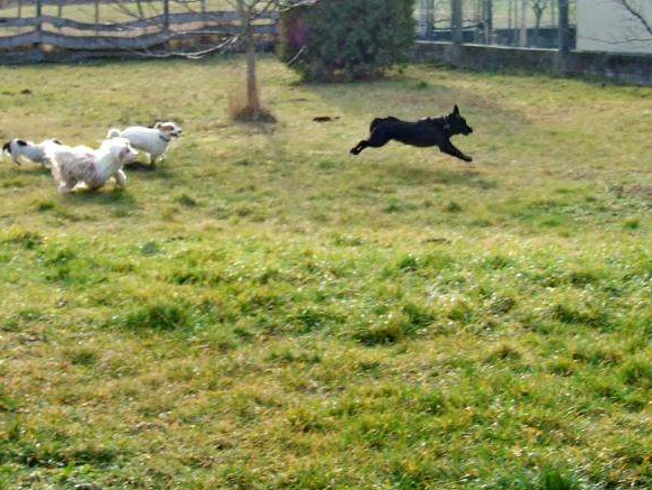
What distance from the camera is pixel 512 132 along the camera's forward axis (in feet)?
56.1

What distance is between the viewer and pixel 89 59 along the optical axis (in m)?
30.0

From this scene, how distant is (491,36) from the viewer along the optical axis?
92.0 ft

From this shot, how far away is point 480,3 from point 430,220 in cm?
1861

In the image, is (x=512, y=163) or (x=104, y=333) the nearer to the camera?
(x=104, y=333)

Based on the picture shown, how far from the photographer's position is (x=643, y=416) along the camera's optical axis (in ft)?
17.0

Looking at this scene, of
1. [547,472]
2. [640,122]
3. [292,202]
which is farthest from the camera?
[640,122]

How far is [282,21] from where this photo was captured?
24603 mm

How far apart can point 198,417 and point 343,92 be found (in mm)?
17685

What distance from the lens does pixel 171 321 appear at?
643 cm

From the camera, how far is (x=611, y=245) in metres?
9.12

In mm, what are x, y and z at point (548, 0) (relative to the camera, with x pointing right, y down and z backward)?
(5173, -5678, -26802)

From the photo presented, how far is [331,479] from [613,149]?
1178cm

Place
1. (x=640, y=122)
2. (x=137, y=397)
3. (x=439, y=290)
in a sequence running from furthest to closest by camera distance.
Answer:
(x=640, y=122)
(x=439, y=290)
(x=137, y=397)

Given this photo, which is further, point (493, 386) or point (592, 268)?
point (592, 268)

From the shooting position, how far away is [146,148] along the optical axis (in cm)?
1398

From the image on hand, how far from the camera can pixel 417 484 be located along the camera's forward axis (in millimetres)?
4533

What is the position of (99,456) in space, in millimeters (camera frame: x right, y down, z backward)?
(-924, 860, -4776)

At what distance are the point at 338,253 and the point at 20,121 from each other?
11334mm

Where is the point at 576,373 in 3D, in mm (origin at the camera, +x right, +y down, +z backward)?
(1219, 626, -5699)

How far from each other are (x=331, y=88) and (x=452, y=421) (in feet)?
61.3

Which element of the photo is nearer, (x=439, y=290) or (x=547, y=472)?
(x=547, y=472)

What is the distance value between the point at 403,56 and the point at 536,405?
65.9 ft
